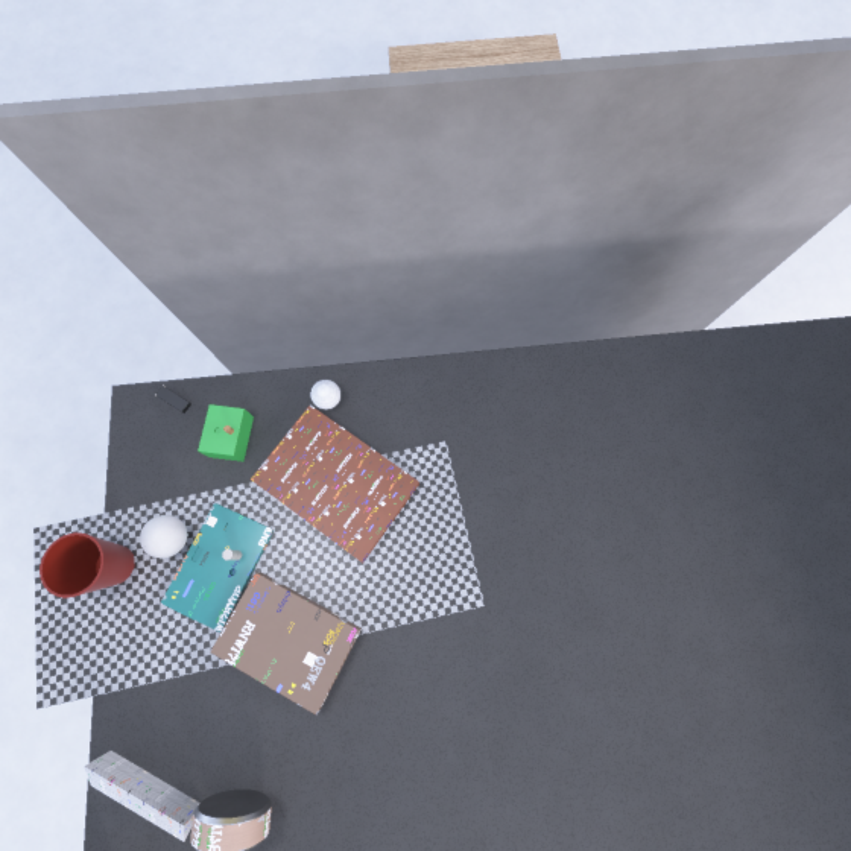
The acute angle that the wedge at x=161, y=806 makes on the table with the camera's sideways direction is 26 deg.
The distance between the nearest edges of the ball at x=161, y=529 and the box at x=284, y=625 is 10.5 cm.
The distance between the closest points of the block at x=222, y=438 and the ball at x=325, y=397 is 9.2 cm.
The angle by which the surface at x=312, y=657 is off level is 0 deg.
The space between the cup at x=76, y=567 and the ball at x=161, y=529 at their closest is 2.5 cm.
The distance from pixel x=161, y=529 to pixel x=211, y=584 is 9.9 cm.
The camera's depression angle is 75 deg.
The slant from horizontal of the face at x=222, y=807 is 90 deg.
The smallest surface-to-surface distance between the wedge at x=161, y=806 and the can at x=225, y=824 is 0.8 cm.
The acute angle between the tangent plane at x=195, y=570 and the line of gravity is 90 deg.
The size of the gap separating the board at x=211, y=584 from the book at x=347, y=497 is 3.6 cm.
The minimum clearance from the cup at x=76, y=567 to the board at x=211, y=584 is 5.8 cm.
